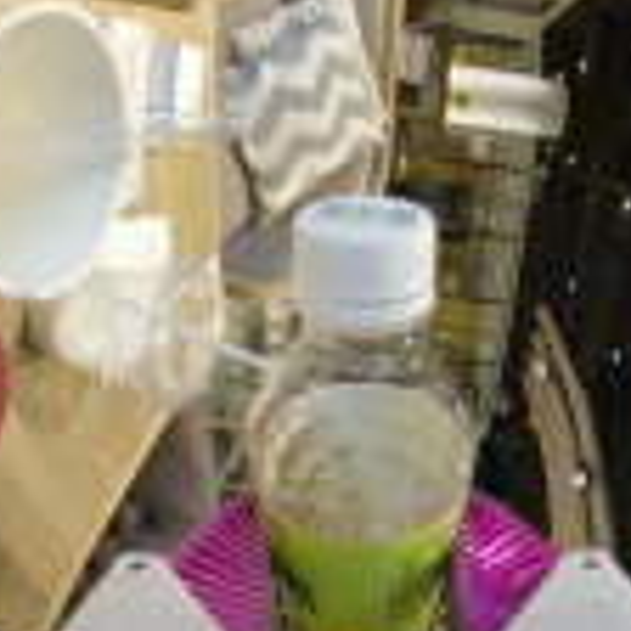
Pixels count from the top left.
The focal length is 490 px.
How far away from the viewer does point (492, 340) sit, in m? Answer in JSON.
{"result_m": 6.8}
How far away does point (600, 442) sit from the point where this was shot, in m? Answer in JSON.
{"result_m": 3.5}
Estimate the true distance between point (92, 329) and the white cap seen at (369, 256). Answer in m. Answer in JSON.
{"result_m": 0.2}
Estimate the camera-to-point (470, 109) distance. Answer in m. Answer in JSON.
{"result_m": 4.5}
